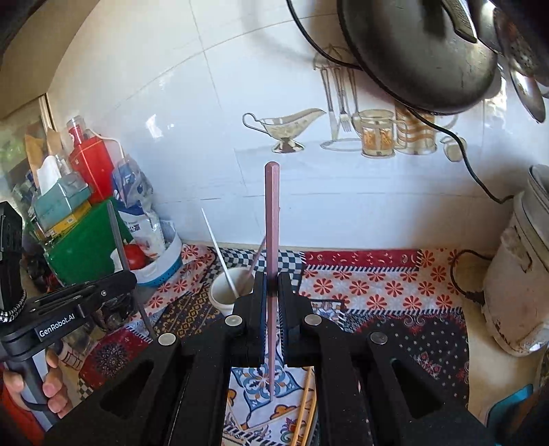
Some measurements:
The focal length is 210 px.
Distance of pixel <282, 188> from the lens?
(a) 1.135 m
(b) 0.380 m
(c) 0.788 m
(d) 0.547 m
b
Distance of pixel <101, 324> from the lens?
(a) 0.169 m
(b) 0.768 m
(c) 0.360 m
c
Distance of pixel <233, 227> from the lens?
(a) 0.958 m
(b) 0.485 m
b
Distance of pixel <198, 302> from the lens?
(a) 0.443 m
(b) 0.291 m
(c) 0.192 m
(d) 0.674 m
a
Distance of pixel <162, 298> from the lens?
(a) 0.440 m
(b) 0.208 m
a
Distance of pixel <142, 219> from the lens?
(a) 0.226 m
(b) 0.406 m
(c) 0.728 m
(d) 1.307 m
b
